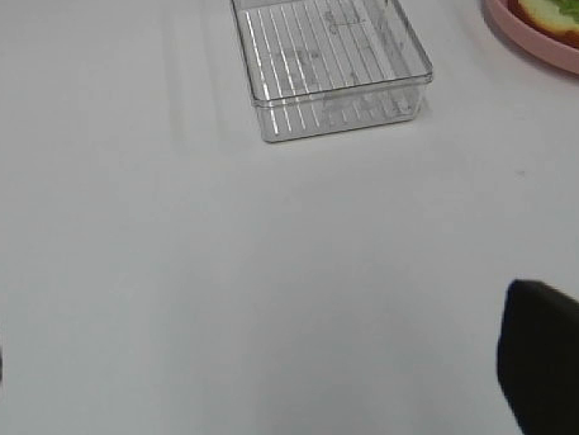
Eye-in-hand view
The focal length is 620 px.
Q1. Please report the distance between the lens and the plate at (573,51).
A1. Approximately 49.0 cm.

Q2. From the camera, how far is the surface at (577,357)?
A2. Approximately 10.2 cm.

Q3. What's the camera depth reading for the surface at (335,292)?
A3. Approximately 40.5 cm.

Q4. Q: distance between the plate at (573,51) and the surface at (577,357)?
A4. Approximately 45.0 cm.

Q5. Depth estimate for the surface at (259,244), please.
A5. Approximately 42.8 cm.

